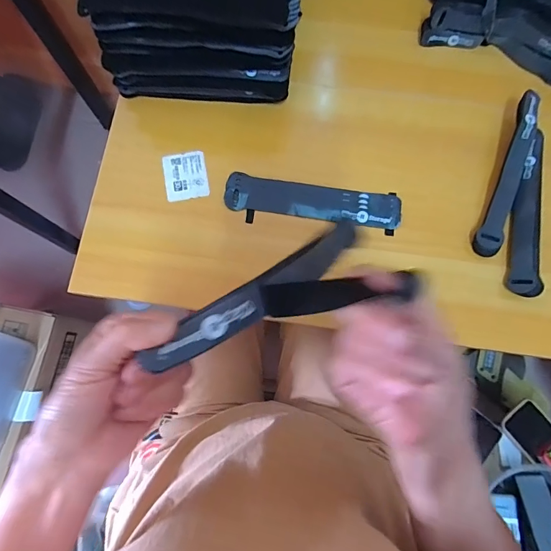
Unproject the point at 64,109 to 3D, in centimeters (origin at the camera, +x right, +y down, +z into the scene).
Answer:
(-57.8, -45.4, 104.0)

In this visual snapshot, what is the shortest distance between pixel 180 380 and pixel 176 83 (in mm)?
363

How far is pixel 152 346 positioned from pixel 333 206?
0.293 metres

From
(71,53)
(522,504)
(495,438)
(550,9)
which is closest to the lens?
(550,9)

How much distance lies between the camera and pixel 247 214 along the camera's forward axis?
0.437 m

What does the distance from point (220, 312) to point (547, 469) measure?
73.2 centimetres

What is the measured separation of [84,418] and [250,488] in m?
0.136

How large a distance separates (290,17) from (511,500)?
77.0 cm

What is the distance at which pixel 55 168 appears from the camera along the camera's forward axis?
1043 mm

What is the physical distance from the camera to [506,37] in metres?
0.486

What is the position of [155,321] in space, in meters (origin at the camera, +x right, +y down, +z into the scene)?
(-0.065, 0.025, 0.208)

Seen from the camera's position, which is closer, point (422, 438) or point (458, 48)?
point (422, 438)

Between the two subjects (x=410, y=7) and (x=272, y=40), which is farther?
(x=410, y=7)

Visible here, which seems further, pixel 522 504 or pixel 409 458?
pixel 522 504

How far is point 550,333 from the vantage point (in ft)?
1.326

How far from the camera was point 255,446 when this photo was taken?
1.082 ft

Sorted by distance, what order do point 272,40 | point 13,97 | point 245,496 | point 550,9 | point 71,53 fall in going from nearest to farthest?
point 245,496, point 272,40, point 550,9, point 71,53, point 13,97

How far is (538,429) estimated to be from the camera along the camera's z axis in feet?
2.265

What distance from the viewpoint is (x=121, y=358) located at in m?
0.204

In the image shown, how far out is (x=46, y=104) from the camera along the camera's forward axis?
40.37 inches

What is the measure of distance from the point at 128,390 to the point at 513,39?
1.950ft

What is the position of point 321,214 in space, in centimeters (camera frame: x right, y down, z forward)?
(5.2, -6.9, 43.4)

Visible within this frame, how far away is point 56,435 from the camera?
202 mm
